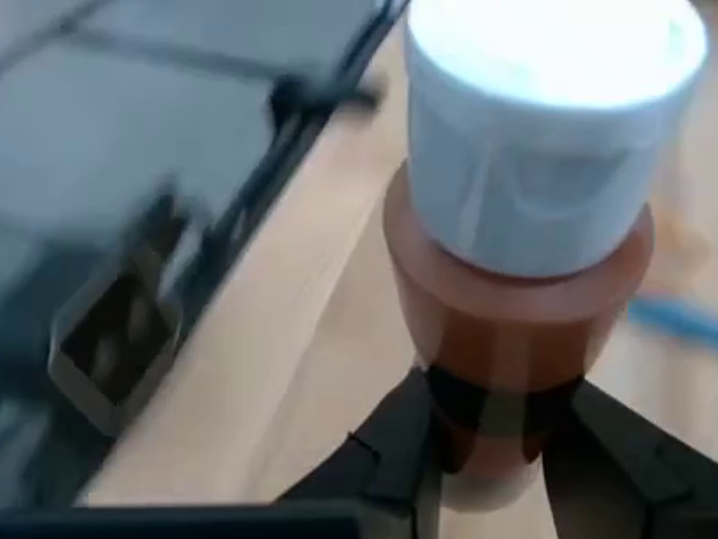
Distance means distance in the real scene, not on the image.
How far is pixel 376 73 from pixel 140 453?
250 mm

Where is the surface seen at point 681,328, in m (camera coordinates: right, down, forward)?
(0.127, 0.023, 0.212)

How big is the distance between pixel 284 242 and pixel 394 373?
0.083 metres

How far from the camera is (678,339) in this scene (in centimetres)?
20.8

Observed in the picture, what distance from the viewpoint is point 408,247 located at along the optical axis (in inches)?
2.40

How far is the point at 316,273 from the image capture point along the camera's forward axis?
0.802 feet

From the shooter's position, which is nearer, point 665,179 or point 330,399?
point 330,399

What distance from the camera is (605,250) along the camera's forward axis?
0.055 metres

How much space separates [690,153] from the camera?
285 millimetres

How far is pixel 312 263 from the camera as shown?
9.79 inches

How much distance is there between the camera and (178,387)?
21.2cm

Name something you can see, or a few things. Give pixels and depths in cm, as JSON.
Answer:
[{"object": "brown paint bottle", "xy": [545, 234], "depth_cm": 5.2}]

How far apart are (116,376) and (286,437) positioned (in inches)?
2.22

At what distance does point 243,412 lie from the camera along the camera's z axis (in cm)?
20.3

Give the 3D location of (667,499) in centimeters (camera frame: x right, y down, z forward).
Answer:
(3.2, 2.4, 5.5)

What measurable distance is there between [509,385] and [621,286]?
18 millimetres

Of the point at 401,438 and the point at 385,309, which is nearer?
the point at 401,438

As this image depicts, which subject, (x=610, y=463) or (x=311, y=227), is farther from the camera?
(x=311, y=227)
